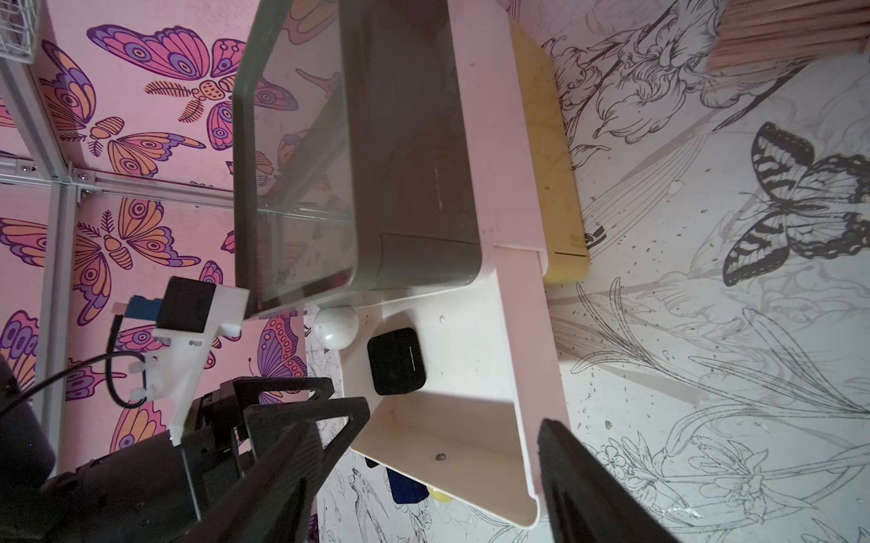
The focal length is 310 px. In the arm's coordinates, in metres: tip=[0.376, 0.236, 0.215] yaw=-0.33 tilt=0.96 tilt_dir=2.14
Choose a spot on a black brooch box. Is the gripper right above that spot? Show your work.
Black brooch box: pixel (396, 361)
Spot straight below the gripper: (631, 354)
Gap right in the picture ≈ -0.160 m
Gap up in the picture ≈ -0.018 m
Picture right, in the arm's axes = (cos(yaw), sin(yaw)) = (cos(-0.33), sin(-0.33)) = (0.946, -0.324)
Picture up, in the arm's axes = (-sin(yaw), cos(yaw)) = (0.324, 0.946)
Move = gap right · picture right + gap up · picture up = -0.160 · (0.946, -0.324) + (-0.018) · (0.324, 0.946) = (-0.157, 0.035) m
New position = tip + move = (0.376, 0.236) + (-0.157, 0.035) = (0.219, 0.271) m
Distance to move = √((-0.157)² + 0.035²) = 0.161 m
Lined up (within 0.02 m)? 0.161 ≥ 0.02, so no
